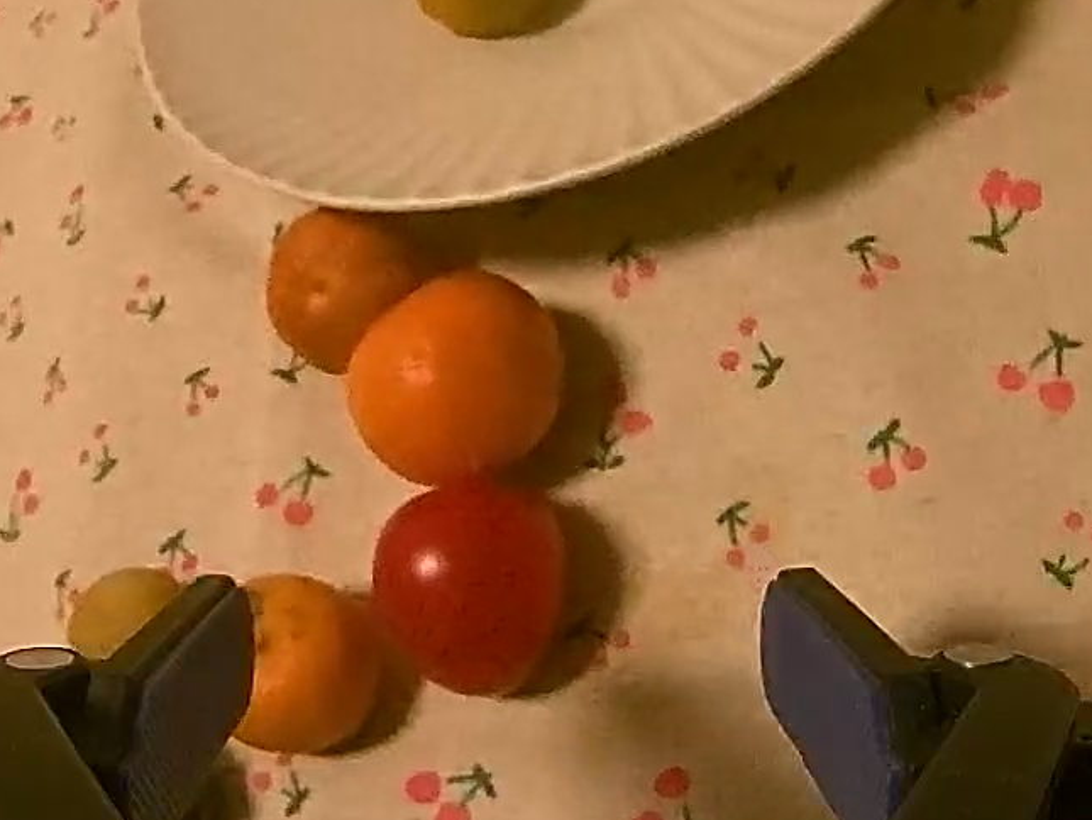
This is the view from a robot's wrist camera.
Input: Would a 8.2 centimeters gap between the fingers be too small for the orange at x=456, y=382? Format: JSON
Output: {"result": false}
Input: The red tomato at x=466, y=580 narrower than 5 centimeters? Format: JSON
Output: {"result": true}
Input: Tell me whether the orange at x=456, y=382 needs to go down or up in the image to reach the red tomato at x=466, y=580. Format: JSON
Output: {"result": "down"}
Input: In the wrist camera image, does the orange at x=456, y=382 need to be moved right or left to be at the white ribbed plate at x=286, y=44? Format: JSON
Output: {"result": "left"}
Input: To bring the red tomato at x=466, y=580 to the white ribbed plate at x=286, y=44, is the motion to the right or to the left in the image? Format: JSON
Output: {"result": "left"}
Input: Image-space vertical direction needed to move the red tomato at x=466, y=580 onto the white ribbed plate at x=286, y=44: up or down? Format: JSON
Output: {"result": "up"}
